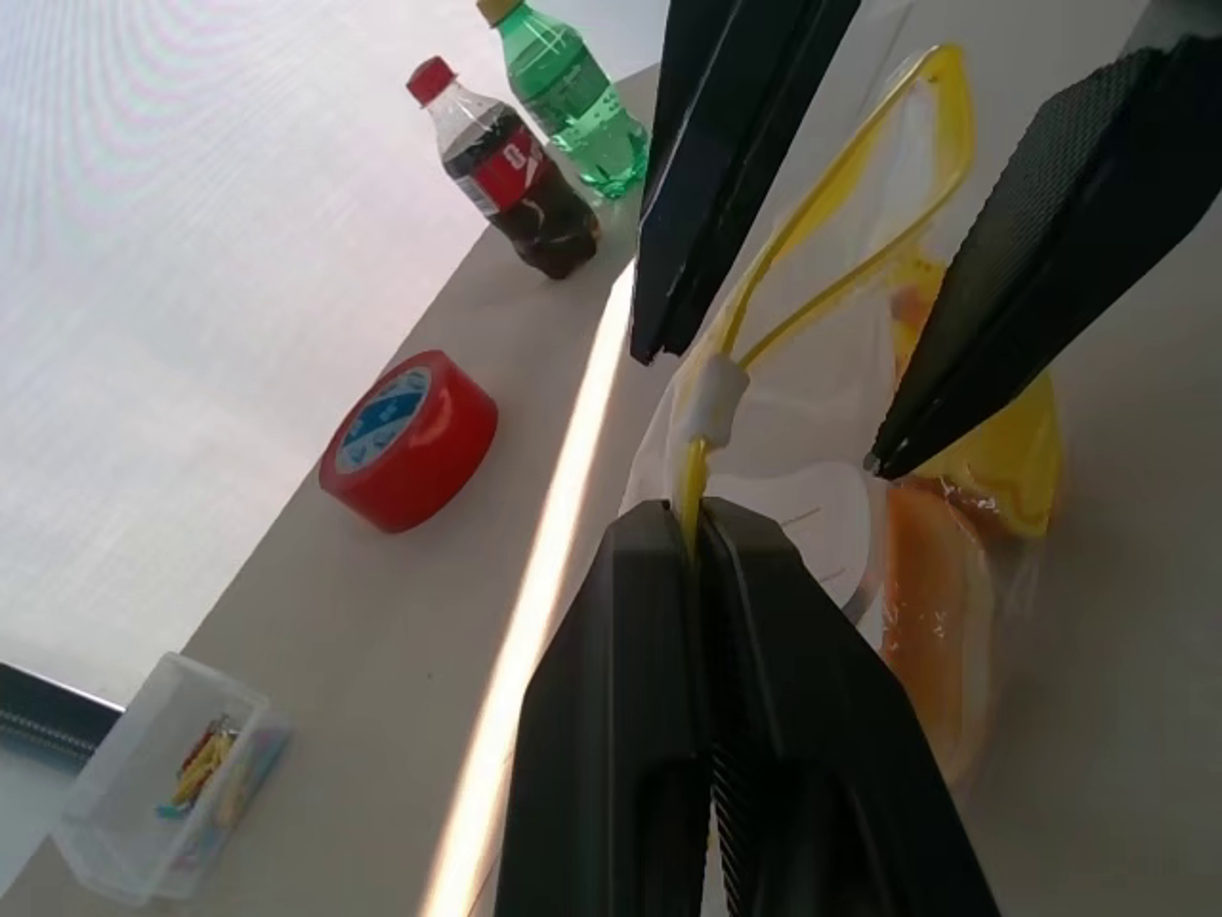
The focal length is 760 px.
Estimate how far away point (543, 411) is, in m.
0.445
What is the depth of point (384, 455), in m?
0.432
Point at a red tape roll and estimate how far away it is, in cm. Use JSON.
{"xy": [413, 440], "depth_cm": 43.1}
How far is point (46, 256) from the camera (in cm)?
66.4
